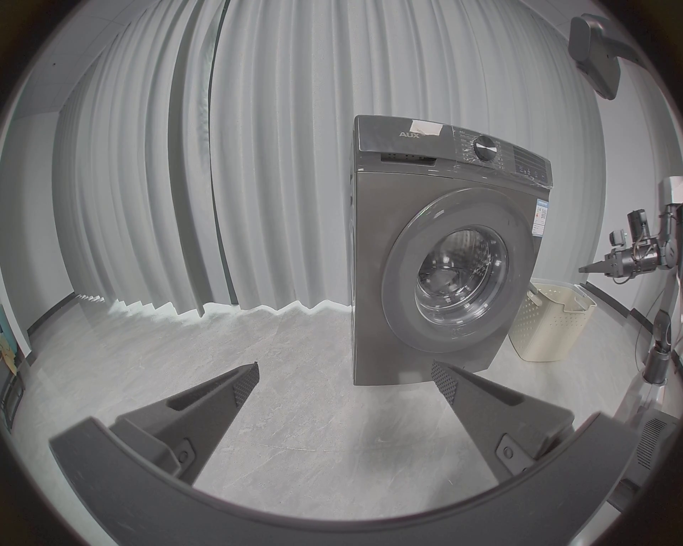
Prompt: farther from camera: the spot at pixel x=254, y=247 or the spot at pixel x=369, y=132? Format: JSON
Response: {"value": "spot at pixel x=254, y=247"}

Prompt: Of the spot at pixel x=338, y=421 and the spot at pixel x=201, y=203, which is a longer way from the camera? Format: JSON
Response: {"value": "spot at pixel x=201, y=203"}

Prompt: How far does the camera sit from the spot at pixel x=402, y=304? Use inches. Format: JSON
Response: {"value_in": 18.6}

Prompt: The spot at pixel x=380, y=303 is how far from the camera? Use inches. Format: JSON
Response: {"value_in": 18.7}

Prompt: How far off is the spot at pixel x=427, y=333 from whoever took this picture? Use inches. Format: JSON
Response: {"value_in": 20.5}

